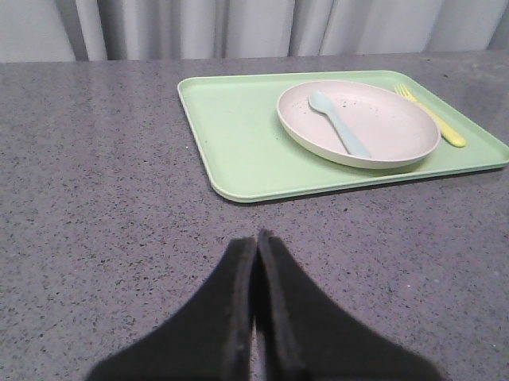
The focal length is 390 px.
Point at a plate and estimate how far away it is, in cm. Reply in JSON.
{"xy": [398, 132], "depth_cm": 50.3}
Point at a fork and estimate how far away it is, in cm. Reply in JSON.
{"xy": [449, 134], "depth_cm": 50.8}
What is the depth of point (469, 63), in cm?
75.2
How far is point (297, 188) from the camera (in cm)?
39.9
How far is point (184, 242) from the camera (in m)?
0.331
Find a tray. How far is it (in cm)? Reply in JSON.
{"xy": [253, 163], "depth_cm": 42.8}
